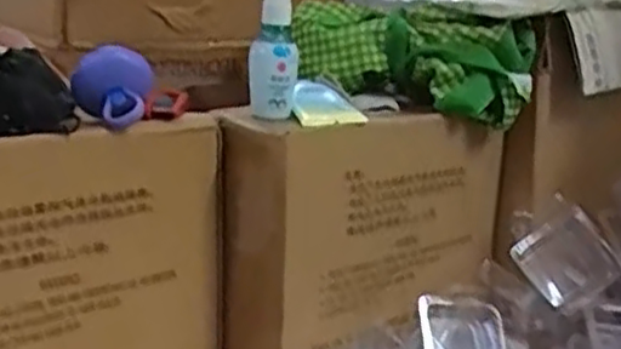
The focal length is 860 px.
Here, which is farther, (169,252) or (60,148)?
(169,252)

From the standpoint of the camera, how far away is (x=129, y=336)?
0.673 metres

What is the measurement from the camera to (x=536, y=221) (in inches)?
32.21

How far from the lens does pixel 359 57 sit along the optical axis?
2.602 feet

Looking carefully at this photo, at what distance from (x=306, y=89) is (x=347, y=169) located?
0.102 meters

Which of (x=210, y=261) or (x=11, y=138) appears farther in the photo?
(x=210, y=261)

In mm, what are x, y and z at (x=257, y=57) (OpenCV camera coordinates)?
(-42, -94, 691)

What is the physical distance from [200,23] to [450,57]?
0.968 feet

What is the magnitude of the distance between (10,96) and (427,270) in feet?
1.341

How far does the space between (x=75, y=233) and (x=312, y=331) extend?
222mm

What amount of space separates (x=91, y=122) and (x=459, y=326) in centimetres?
34.1

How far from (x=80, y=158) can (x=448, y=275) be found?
382mm

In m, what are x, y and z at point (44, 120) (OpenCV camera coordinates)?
(-0.196, -0.040, 0.630)

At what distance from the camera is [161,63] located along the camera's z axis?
89.9 cm

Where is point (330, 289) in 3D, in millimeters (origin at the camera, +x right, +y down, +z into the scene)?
(17, 95, 714)

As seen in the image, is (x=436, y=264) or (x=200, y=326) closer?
(x=200, y=326)

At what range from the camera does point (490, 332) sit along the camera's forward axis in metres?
0.721

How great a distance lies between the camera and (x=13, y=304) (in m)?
0.596

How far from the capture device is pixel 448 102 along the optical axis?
752 mm

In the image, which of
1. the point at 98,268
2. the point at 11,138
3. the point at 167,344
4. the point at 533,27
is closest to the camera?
the point at 11,138

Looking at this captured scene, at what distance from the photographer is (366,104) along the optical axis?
774 mm

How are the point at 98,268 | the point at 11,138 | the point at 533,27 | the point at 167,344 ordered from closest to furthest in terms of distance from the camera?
1. the point at 11,138
2. the point at 98,268
3. the point at 167,344
4. the point at 533,27

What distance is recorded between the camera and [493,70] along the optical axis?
0.760m
